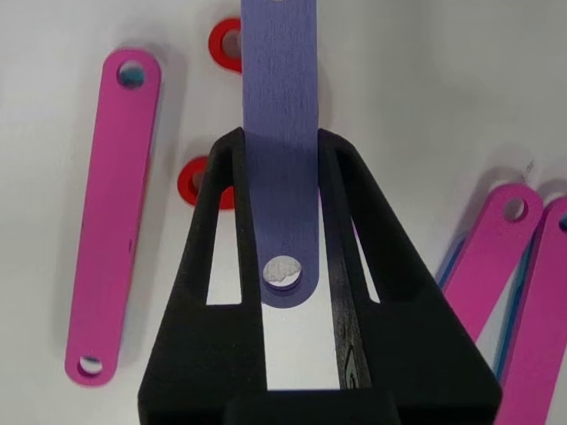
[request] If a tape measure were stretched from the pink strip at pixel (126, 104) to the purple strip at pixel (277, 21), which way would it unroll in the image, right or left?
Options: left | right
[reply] right
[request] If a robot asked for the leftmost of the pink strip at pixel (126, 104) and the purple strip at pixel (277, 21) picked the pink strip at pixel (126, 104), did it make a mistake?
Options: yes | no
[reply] no
